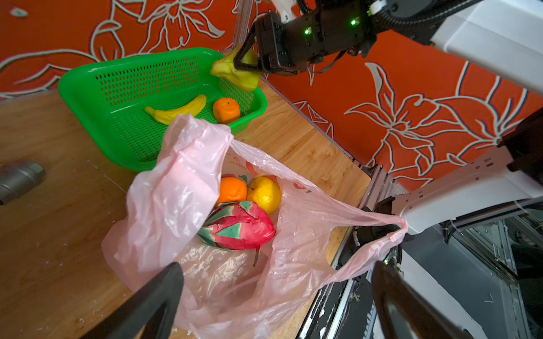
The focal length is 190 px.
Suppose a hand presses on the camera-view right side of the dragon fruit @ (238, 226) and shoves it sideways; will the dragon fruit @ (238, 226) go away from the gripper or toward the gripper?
Away from the gripper
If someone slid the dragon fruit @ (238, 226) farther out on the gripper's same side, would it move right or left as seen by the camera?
Left
